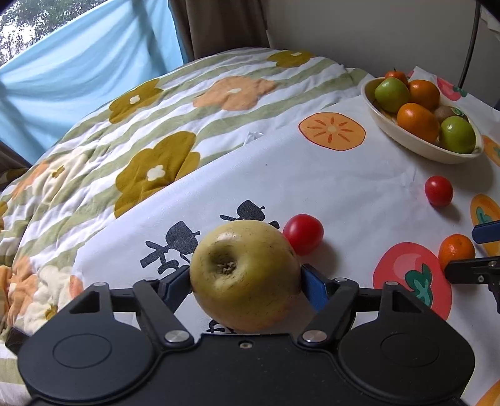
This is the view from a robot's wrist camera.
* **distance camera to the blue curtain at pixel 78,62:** 82.8 cm
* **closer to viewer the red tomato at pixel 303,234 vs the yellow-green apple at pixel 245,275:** the yellow-green apple
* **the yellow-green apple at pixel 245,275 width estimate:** 6.1 cm
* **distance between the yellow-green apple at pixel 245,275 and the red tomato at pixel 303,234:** 7.1 cm
